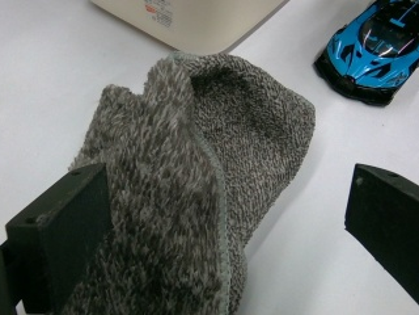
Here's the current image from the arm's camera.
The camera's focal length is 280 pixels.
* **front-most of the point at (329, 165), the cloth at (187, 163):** The cloth at (187, 163).
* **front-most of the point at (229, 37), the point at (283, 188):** The point at (283, 188).
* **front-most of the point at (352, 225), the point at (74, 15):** The point at (352, 225).
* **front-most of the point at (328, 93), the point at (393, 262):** The point at (393, 262).
